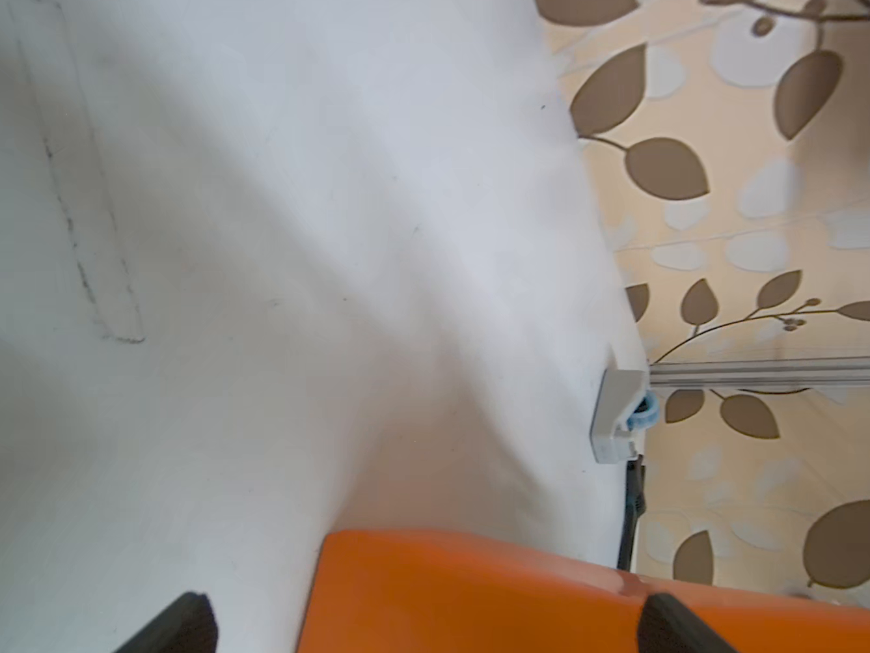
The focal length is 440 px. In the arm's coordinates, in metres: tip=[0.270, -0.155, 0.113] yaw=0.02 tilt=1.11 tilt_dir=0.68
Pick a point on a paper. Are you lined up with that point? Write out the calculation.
Paper: pixel (481, 643)
Where the gripper would land if lowered straight down: (189, 551)
Gap right in the image ≈ 0.047 m
Gap up in the image ≈ -0.026 m
Image right, in the arm's axes = (cos(yaw), sin(yaw)) = (cos(0.02), sin(0.02)) = (1.000, 0.020)
Image up, in the arm's axes = (-sin(yaw), cos(yaw)) = (-0.020, 1.000)
Move = gap right · image right + gap up · image up = 0.047 · (1.000, 0.020) + (-0.026) · (-0.020, 1.000) = (0.048, -0.025) m
Goal = tip + move = (0.270, -0.155) + (0.048, -0.025) = (0.318, -0.180) m
Length of the move = √(0.048² + (-0.025)²) = 0.054 m
Lined up (within 0.02 m)? 0.054 ≥ 0.02, so no
